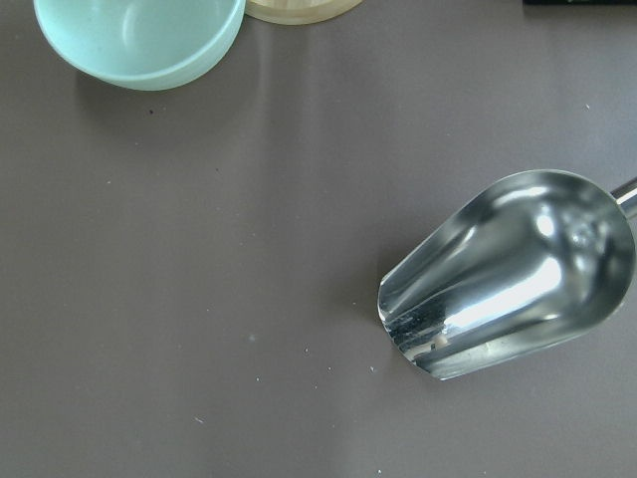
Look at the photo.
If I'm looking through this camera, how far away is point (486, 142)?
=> Roughly 32 cm.
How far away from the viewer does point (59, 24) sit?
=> Roughly 30 cm.
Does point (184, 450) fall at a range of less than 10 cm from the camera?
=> No.
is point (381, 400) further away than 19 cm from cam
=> Yes.
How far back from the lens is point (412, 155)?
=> Roughly 32 cm.
